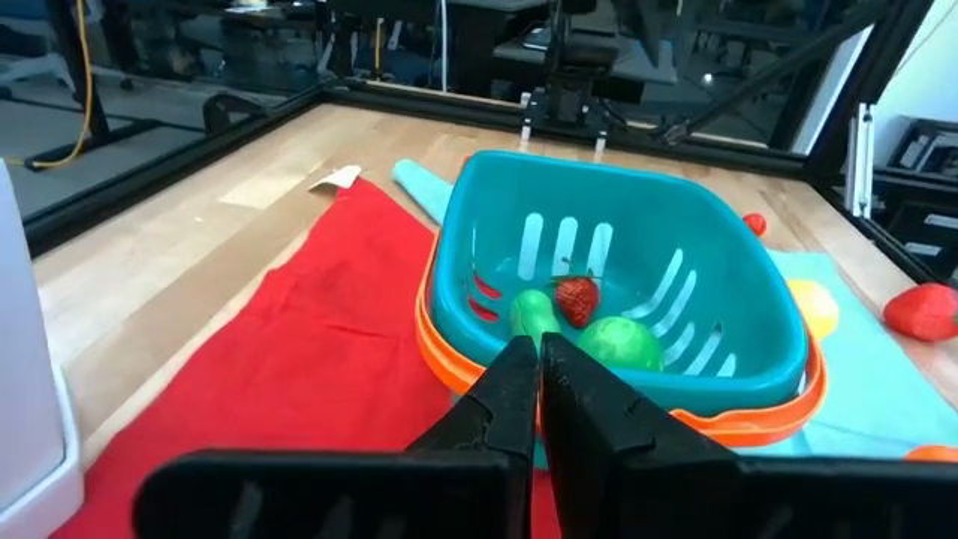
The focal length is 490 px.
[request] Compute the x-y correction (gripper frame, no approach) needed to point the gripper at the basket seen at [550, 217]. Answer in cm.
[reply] 3.9 cm right, 2.9 cm down.
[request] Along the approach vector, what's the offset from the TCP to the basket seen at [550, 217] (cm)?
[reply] 26.4 cm.
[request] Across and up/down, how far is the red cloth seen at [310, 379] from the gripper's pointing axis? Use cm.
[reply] 10.4 cm left, 8.7 cm down.
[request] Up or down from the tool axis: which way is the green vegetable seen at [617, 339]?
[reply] Down.
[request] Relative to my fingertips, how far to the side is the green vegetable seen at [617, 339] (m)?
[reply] 0.059 m right.
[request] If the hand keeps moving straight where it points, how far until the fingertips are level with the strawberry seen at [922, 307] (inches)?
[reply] 9.3 in.
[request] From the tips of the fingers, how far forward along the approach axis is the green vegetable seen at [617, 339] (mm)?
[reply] 130 mm.
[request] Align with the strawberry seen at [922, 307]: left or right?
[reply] Right.
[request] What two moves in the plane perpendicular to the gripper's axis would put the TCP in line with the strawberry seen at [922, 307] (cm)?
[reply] 32.0 cm right, 9.1 cm down.
